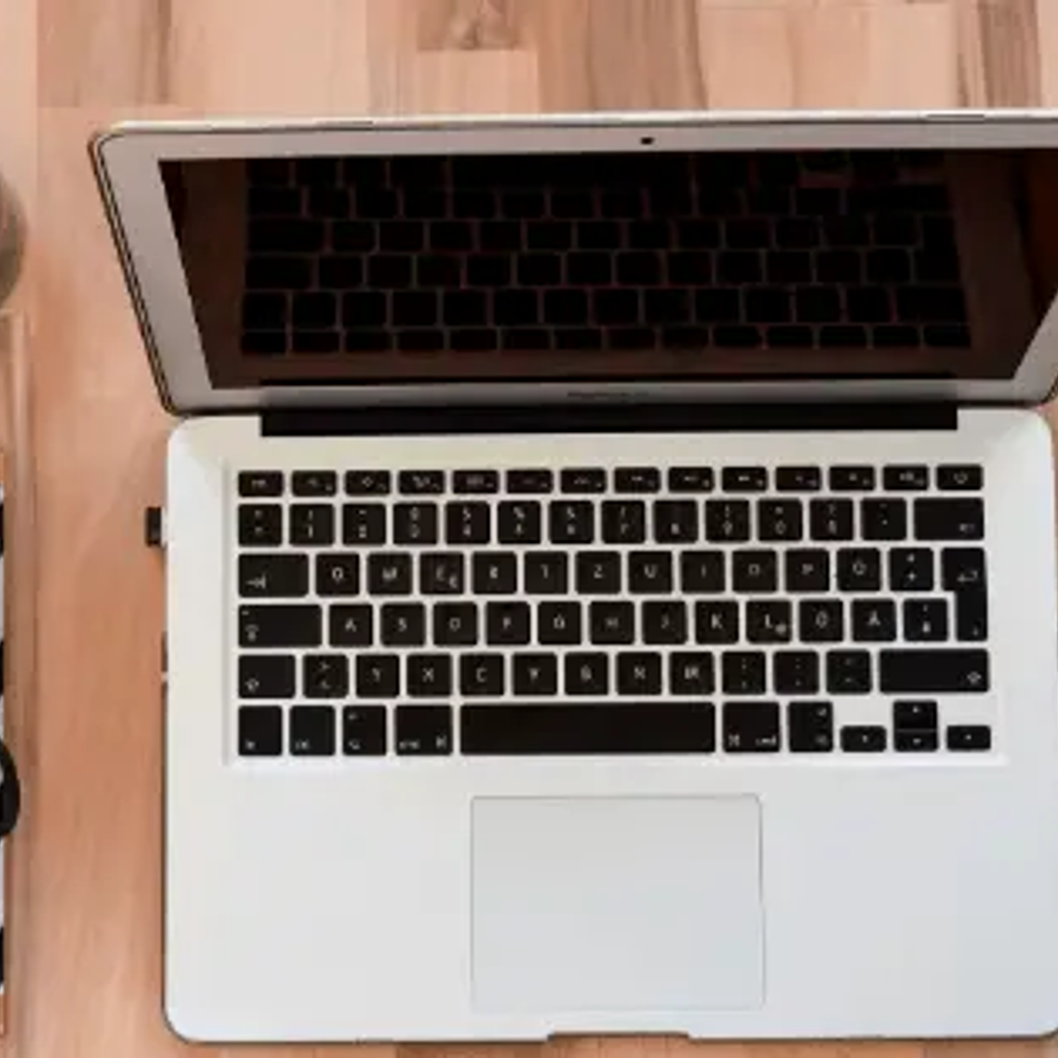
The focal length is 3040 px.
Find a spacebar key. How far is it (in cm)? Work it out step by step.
Position in the image: (586, 730)
Endpoints: (461, 730), (710, 727)
Size in the image = √((710 − 461)² + (730 − 727)²) = 249 px
Actual size ≈ 8.9 cm
Distance = focal length × actual size ÷ size in the image = 3040 × 8.9 ÷ 249 = 108.7 cm
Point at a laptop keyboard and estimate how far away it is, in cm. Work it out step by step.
Position in the image: (606, 612)
Endpoints: (236, 612), (982, 606)
Size in the image = √((982 − 236)² + (612 − 606)²) = 746 px
Actual size ≈ 26.7 cm
Distance = focal length × actual size ÷ size in the image = 3040 × 26.7 ÷ 746 = 108.8 cm
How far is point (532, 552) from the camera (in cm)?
109.2
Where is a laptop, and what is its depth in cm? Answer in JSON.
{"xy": [619, 565], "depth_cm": 108.9}
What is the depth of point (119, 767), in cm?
112.6
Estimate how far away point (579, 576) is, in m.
1.090
